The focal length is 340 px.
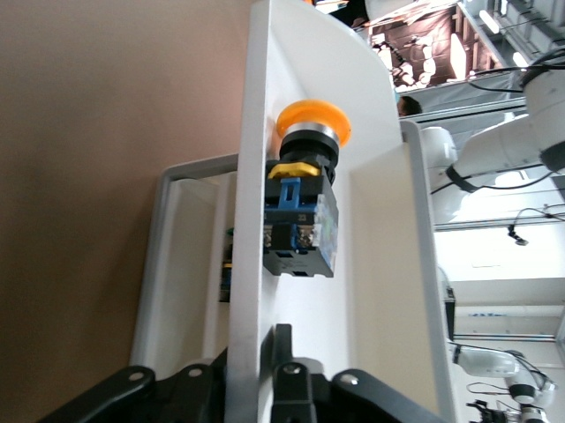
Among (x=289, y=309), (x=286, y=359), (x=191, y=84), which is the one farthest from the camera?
(x=191, y=84)

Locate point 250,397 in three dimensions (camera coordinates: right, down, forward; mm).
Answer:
(-12, 62, 115)

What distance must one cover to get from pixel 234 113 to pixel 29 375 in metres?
0.470

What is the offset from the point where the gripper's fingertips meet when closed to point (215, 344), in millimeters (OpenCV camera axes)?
(-54, 57, 151)

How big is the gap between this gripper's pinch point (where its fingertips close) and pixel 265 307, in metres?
0.017

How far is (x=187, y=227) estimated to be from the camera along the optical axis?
0.391 m

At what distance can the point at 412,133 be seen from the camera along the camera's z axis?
1.008ft

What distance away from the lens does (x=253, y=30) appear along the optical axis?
0.178 m

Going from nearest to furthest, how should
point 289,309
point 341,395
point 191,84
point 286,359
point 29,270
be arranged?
point 341,395, point 286,359, point 289,309, point 29,270, point 191,84

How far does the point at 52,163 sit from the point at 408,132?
0.307 meters

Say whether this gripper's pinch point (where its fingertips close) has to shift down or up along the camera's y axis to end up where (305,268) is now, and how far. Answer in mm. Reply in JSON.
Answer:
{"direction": "up", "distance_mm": 37}

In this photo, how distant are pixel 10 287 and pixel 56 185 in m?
0.086

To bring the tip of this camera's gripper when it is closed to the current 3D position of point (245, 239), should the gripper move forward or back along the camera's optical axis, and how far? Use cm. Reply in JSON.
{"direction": "back", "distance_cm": 2.8}

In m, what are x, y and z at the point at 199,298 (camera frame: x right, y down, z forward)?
(-0.092, 0.089, 0.366)

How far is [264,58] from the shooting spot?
0.550 feet

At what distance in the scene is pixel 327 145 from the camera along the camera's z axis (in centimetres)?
18.2

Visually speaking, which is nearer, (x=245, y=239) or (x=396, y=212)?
(x=245, y=239)

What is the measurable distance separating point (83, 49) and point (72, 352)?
0.272m

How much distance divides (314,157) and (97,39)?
0.294 m

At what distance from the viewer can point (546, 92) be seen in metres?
0.492

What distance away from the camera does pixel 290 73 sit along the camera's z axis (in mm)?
244

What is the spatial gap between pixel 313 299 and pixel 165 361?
0.665 ft

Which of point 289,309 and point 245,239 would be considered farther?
point 289,309

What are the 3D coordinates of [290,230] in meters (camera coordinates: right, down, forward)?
(0.002, 0.007, 0.150)

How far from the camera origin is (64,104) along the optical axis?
29.5cm

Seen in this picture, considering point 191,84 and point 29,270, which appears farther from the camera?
point 191,84

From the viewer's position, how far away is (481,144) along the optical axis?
61.5cm
